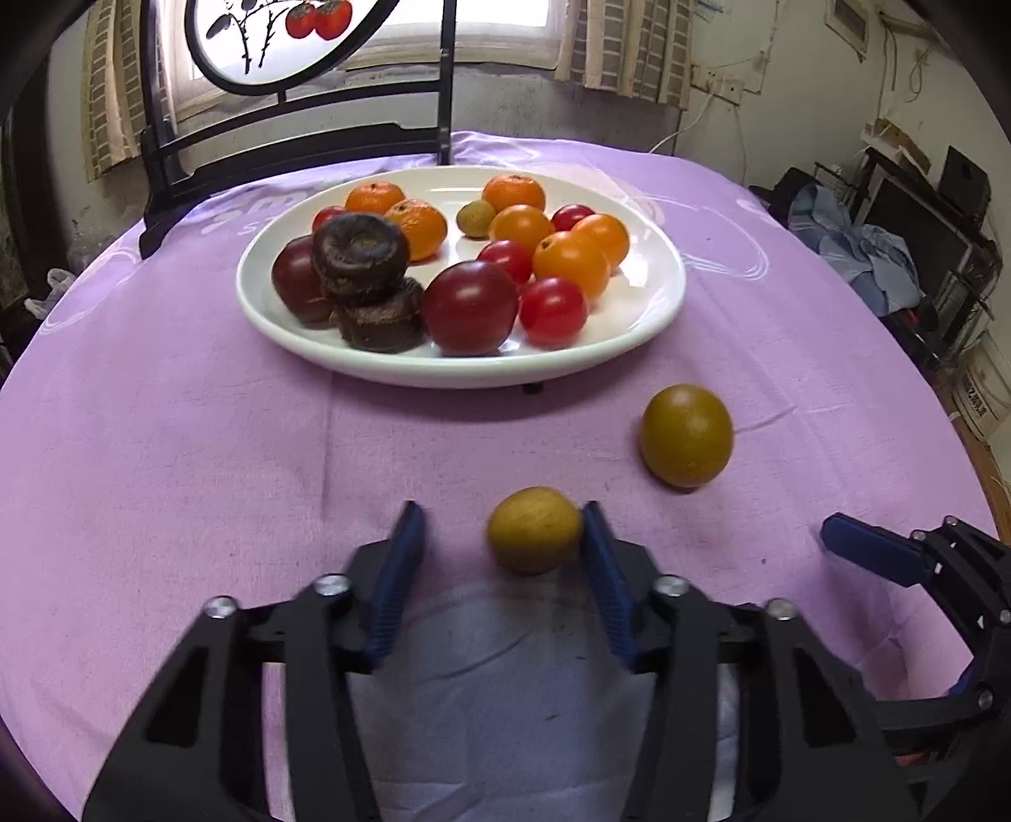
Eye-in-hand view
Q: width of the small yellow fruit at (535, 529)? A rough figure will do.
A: About 0.03 metres.
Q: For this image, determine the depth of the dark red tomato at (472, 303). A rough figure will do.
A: About 0.14 metres.
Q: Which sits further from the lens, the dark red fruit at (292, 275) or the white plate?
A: The white plate.
